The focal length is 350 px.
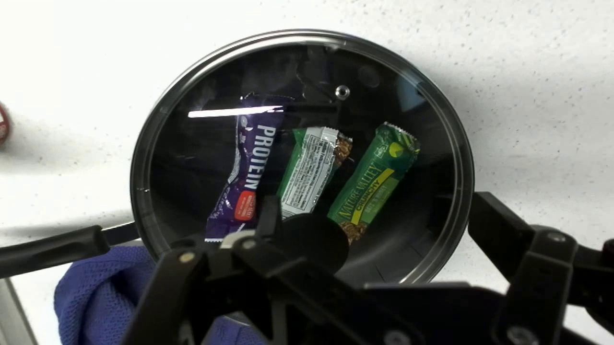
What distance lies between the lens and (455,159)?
286mm

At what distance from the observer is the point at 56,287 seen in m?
0.36

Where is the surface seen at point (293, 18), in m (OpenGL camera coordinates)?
(-0.014, 0.124, -0.289)

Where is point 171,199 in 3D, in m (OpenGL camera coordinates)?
(-0.128, -0.029, -0.324)

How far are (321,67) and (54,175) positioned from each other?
0.28 meters

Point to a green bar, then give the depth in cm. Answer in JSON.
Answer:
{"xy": [376, 178], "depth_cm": 32.0}

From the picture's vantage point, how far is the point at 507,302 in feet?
0.26

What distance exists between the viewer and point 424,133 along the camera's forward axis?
1.061 feet

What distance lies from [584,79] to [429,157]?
0.509 feet

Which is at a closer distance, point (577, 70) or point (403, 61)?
point (403, 61)

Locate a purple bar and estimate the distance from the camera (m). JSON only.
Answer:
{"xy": [245, 172], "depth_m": 0.307}

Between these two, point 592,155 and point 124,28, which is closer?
point 124,28

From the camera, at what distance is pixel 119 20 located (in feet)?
0.93

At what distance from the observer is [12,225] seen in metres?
0.36

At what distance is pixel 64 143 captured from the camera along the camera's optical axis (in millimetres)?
326

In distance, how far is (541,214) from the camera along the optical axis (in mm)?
378

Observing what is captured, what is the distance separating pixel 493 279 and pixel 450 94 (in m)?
0.24

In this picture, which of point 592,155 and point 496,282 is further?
point 496,282

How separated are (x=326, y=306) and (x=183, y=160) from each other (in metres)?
0.27
